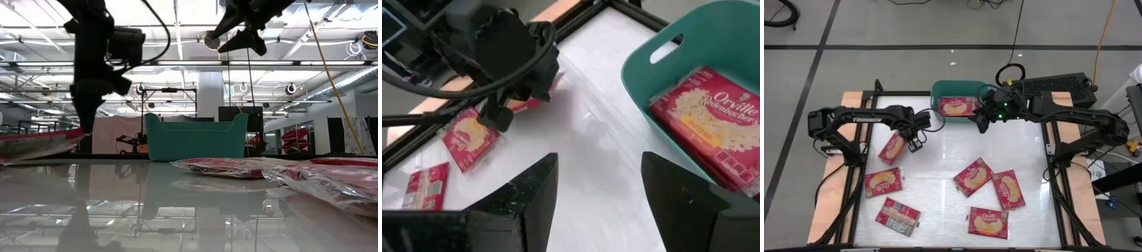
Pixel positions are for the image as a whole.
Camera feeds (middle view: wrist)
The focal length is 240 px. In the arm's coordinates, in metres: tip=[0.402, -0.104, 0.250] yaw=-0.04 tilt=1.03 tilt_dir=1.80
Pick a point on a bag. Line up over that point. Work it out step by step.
Bag: at (729, 123)
Going straight down, the gripper lands at: (666, 242)
Gap right in the picture ≈ 0.107 m
Gap up in the picture ≈ 0.121 m
Picture right, in the arm's axes = (cos(yaw), sin(yaw)) = (cos(-0.04), sin(-0.04)) = (0.999, -0.040)
Picture up, in the arm's axes = (-sin(yaw), cos(yaw)) = (0.040, 0.999)
Move = gap right × picture right + gap up × picture up = 0.107 × (0.999, -0.040) + 0.121 × (0.040, 0.999) = (0.112, 0.117) m
Target = tip + move = (0.402, -0.104) + (0.112, 0.117) = (0.514, 0.013) m
Distance to move = √(0.112² + 0.117²) = 0.162 m
Lined up before moving (within 0.02 m)? 0.162 ≥ 0.02, so no
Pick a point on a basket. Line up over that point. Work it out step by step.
Basket: at (672, 31)
Going straight down, the gripper lands at: (666, 242)
Gap right in the picture ≈ 0.072 m
Gap up in the picture ≈ 0.241 m
Picture right, in the arm's axes = (cos(yaw), sin(yaw)) = (cos(-0.04), sin(-0.04)) = (0.999, -0.040)
Picture up, in the arm's axes = (-sin(yaw), cos(yaw)) = (0.040, 0.999)
Move = gap right × picture right + gap up × picture up = 0.072 × (0.999, -0.040) + 0.241 × (0.040, 0.999) = (0.082, 0.238) m
Target = tip + move = (0.402, -0.104) + (0.082, 0.238) = (0.484, 0.134) m
Distance to move = √(0.082² + 0.238²) = 0.252 m
Lined up before moving (within 0.02 m)? 0.252 ≥ 0.02, so no
